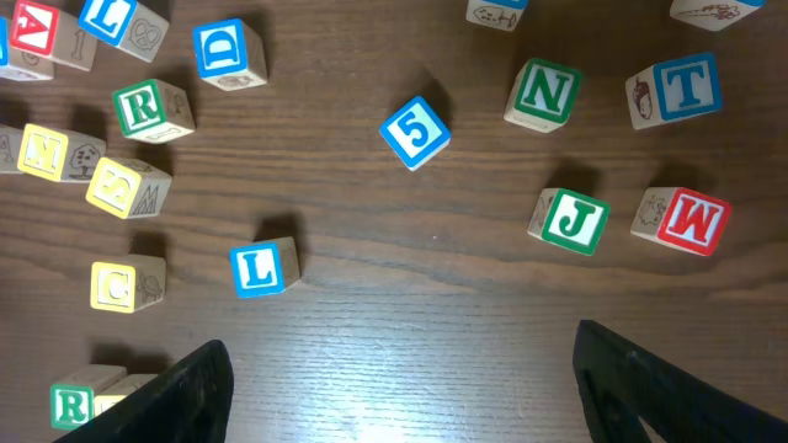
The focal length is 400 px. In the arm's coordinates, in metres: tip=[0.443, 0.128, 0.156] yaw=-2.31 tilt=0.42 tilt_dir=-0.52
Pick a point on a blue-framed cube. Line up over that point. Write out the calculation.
Blue-framed cube: pixel (414, 131)
Going straight down, the gripper lands at: (416, 270)
Gap right in the picture: about 0.000 m
Gap up in the picture: about 0.082 m
Picture right, in the arm's axes = (cos(yaw), sin(yaw)) = (cos(-2.31), sin(-2.31)) = (-0.674, -0.739)
Picture up, in the arm's axes = (-sin(yaw), cos(yaw)) = (0.739, -0.674)
Move = gap right * picture right + gap up * picture up = 0.000 * (-0.674, -0.739) + 0.082 * (0.739, -0.674) = (0.061, -0.055) m
Goal = tip + move = (0.443, 0.128) + (0.061, -0.055) = (0.504, 0.073) m
Distance to move = sqrt(0.061^2 + (-0.055)^2) = 0.082 m
Lined up before moving (within 0.02 m)? 0.082 >= 0.02, so no
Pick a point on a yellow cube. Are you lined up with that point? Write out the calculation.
Yellow cube: pixel (129, 185)
Going straight down, the gripper lands at: (416, 270)
Gap right in the picture: about -0.173 m
Gap up in the picture: about 0.052 m
Picture right, in the arm's axes = (cos(yaw), sin(yaw)) = (cos(-2.31), sin(-2.31)) = (-0.674, -0.739)
Picture up, in the arm's axes = (-sin(yaw), cos(yaw)) = (0.739, -0.674)
Move = gap right * picture right + gap up * picture up = -0.173 * (-0.674, -0.739) + 0.052 * (0.739, -0.674) = (0.155, 0.093) m
Goal = tip + move = (0.443, 0.128) + (0.155, 0.093) = (0.598, 0.221) m
Distance to move = sqrt(0.155^2 + 0.093^2) = 0.181 m
Lined up (within 0.02 m)? 0.181 >= 0.02, so no
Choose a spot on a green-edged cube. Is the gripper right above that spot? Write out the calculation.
Green-edged cube: pixel (570, 215)
Going straight down, the gripper lands at: (416, 270)
Gap right in the picture: about 0.085 m
Gap up in the picture: about 0.036 m
Picture right, in the arm's axes = (cos(yaw), sin(yaw)) = (cos(-2.31), sin(-2.31)) = (-0.674, -0.739)
Picture up, in the arm's axes = (-sin(yaw), cos(yaw)) = (0.739, -0.674)
Move = gap right * picture right + gap up * picture up = 0.085 * (-0.674, -0.739) + 0.036 * (0.739, -0.674) = (-0.031, -0.087) m
Goal = tip + move = (0.443, 0.128) + (-0.031, -0.087) = (0.412, 0.041) m
Distance to move = sqrt((-0.031)^2 + (-0.087)^2) = 0.092 m
Lined up (within 0.02 m)? 0.092 >= 0.02, so no
